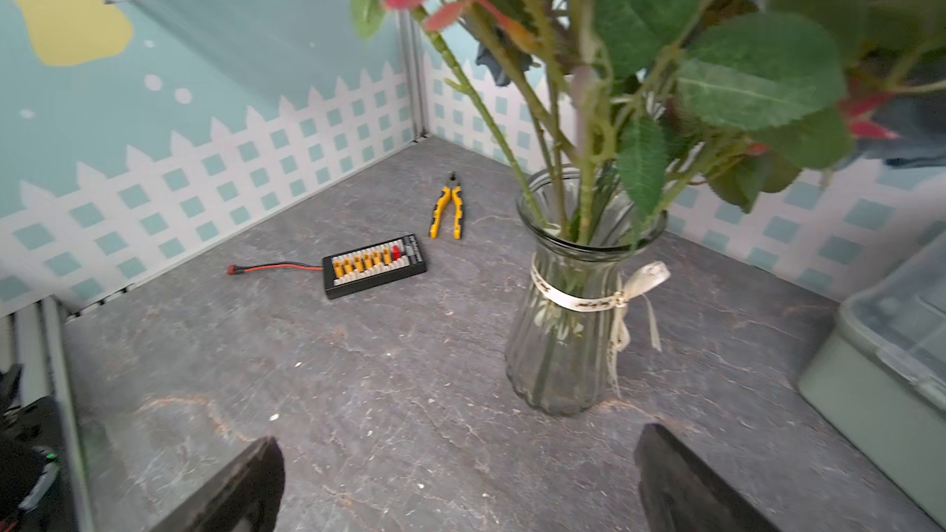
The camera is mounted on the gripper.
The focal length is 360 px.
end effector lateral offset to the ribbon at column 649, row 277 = right: 14.3 cm
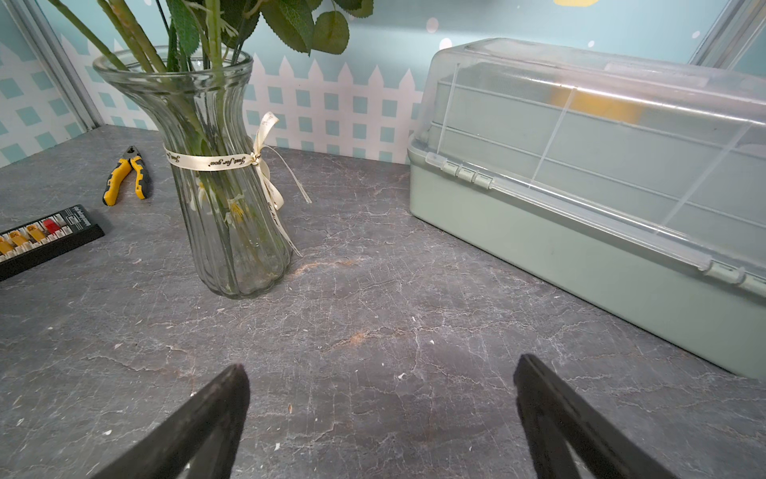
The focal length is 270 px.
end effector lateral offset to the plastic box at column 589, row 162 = right: 20.4 cm
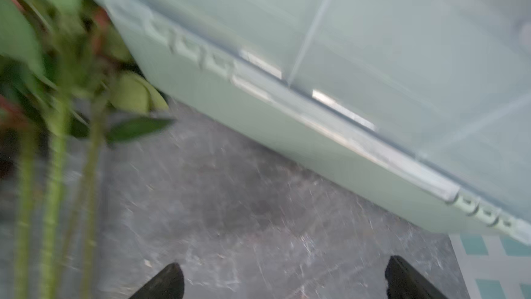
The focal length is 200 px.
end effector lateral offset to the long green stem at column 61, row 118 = left: 16.2 cm
